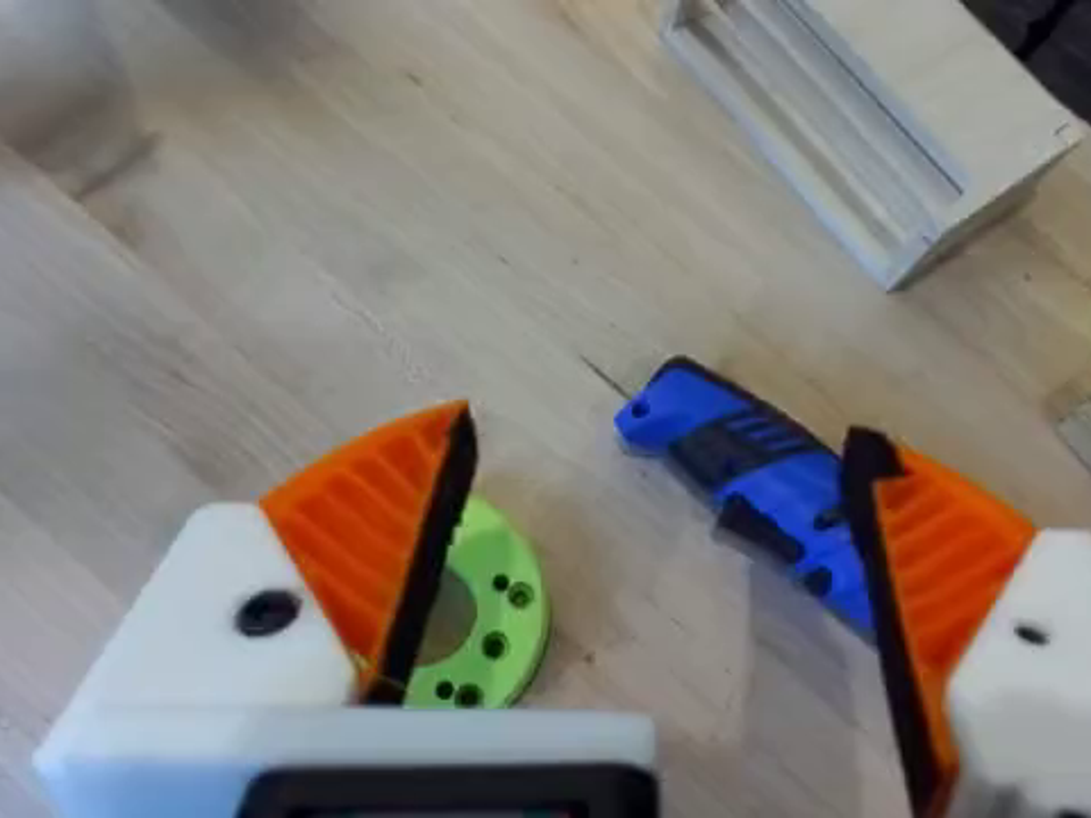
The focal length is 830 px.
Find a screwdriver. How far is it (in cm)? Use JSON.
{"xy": [758, 476], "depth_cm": 31.4}
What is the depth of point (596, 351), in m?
0.36
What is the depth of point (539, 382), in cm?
35.2
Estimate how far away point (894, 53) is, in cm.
39.3
